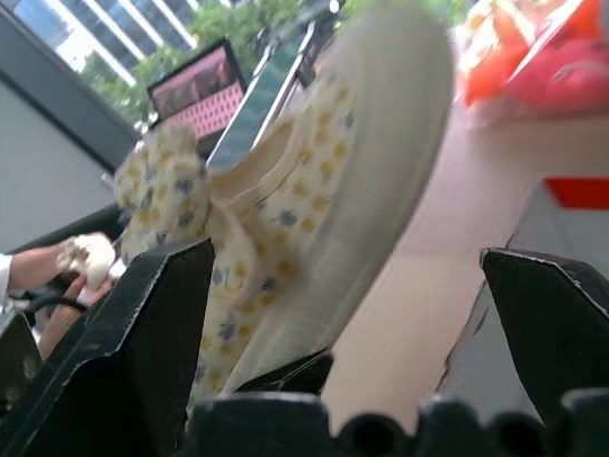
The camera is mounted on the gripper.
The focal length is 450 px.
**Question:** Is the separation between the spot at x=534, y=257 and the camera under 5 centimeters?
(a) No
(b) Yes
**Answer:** a

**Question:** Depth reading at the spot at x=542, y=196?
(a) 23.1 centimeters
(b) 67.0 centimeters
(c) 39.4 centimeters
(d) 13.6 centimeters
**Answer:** a

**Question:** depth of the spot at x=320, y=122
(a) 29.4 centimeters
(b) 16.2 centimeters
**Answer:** b

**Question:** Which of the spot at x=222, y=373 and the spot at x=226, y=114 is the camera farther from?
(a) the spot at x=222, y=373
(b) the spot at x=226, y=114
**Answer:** b

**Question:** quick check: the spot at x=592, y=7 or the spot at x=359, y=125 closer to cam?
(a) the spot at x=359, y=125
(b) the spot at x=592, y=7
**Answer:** a

